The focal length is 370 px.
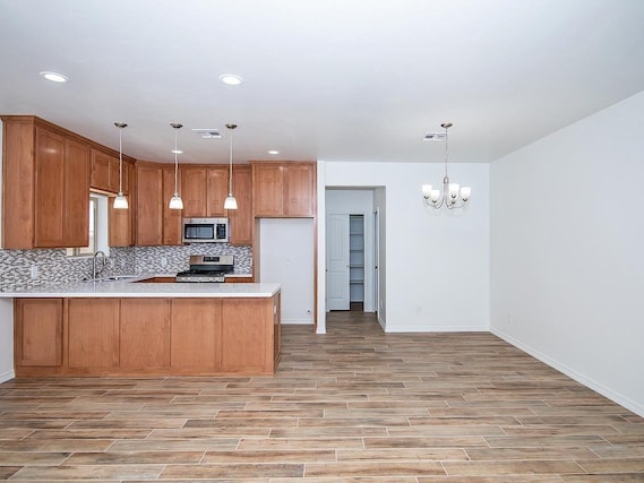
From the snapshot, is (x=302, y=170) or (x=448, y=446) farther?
(x=302, y=170)

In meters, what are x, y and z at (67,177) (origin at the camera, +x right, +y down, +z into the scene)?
(-2.92, -0.74, 4.41)

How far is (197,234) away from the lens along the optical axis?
6.12 m

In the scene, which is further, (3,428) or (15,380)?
(15,380)

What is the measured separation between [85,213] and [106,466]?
3.19m

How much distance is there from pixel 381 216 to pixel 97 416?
4758 mm

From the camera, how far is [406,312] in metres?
6.00

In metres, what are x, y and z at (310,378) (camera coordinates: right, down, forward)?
(-0.12, 1.47, 4.01)

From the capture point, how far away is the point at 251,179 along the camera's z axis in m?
6.00

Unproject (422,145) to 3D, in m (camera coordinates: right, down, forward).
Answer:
(1.31, -1.25, 4.81)

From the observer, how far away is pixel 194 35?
7.54 ft

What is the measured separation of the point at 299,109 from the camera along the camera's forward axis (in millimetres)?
3526

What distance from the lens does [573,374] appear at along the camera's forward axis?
388cm

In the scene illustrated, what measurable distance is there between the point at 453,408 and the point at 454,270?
3.07 m

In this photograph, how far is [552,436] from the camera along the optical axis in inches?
109

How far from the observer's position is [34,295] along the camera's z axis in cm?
393

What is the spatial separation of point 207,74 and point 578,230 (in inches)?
153

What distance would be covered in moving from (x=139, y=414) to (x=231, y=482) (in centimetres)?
134

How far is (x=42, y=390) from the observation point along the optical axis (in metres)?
3.74

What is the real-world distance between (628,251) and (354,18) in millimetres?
3079

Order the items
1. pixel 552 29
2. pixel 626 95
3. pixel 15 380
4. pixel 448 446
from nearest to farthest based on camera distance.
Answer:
1. pixel 552 29
2. pixel 448 446
3. pixel 626 95
4. pixel 15 380

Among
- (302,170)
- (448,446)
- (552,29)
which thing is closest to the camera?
(552,29)

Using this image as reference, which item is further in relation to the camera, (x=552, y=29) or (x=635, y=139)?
(x=635, y=139)
